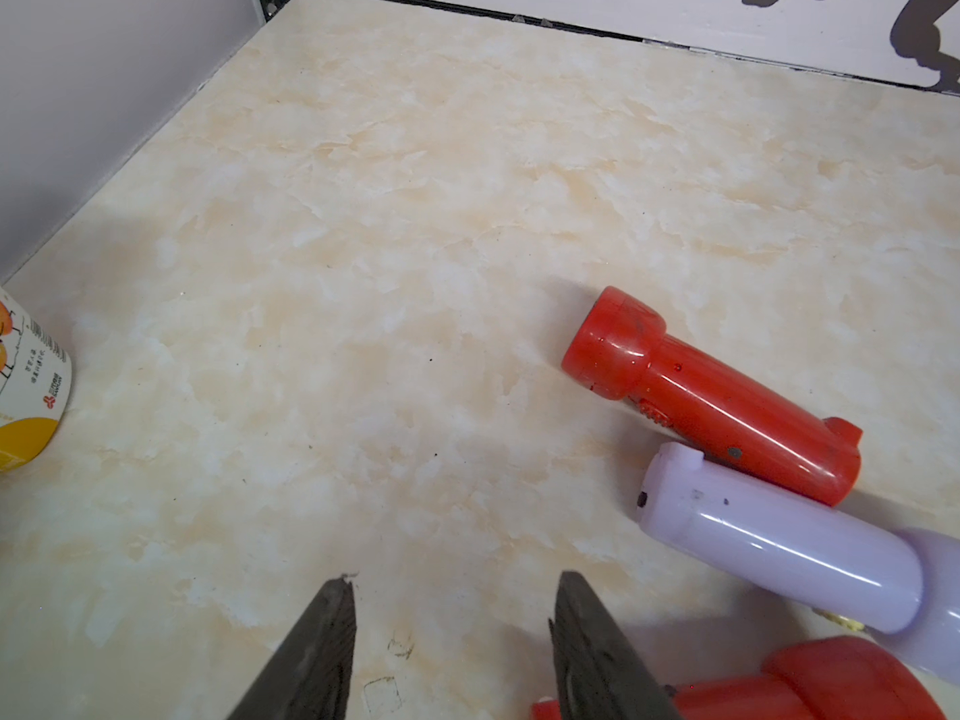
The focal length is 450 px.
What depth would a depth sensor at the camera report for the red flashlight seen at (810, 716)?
135 mm
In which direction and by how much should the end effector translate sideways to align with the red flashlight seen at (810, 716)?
109 mm right
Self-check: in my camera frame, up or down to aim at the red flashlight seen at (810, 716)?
Down
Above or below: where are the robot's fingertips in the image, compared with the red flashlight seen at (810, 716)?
Above
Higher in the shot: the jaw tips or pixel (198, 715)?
The jaw tips
